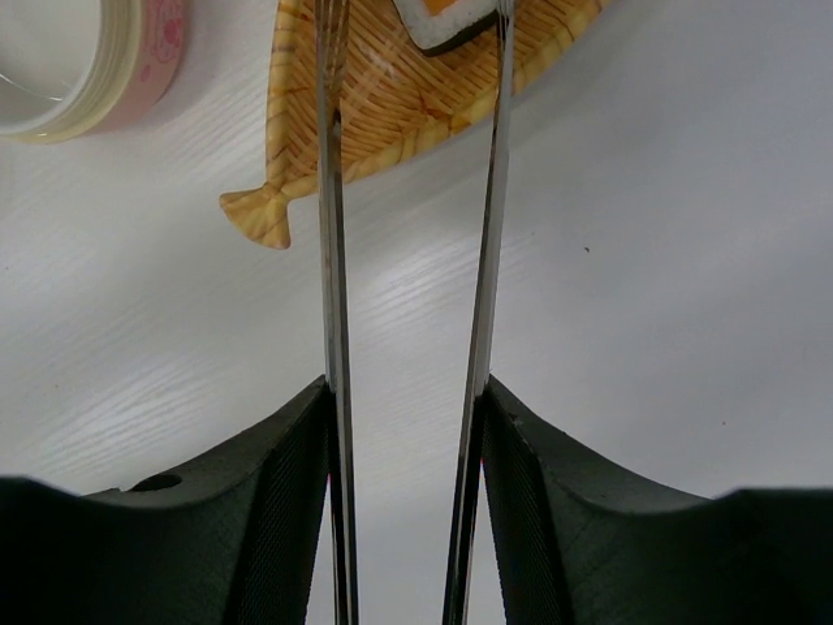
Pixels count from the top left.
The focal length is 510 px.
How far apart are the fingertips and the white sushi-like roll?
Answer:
13.0 cm.
